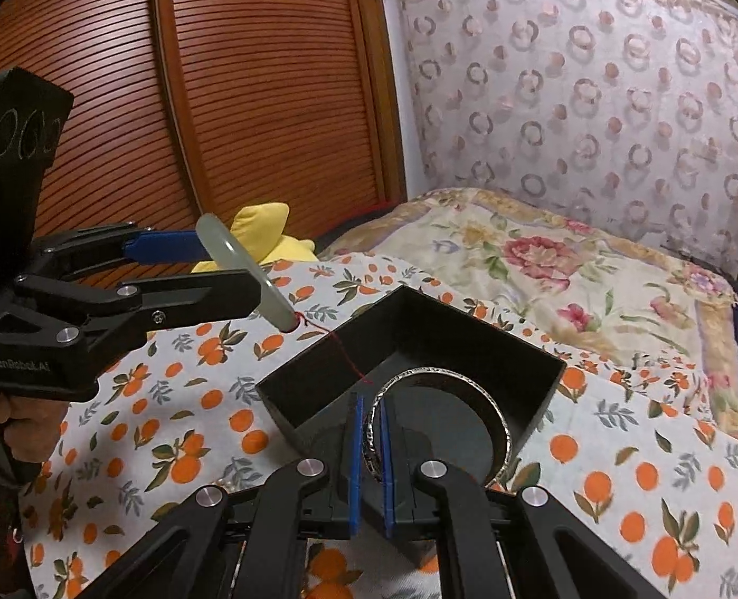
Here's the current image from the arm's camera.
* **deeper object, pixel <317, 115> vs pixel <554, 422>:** pixel <317, 115>
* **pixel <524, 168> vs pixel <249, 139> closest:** pixel <249, 139>
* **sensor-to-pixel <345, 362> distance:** 221 mm
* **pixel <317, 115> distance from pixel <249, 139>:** 265 mm
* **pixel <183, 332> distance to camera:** 327 mm
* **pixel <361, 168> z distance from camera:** 1159 mm
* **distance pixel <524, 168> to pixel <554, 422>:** 1911 mm
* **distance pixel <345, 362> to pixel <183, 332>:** 222 mm
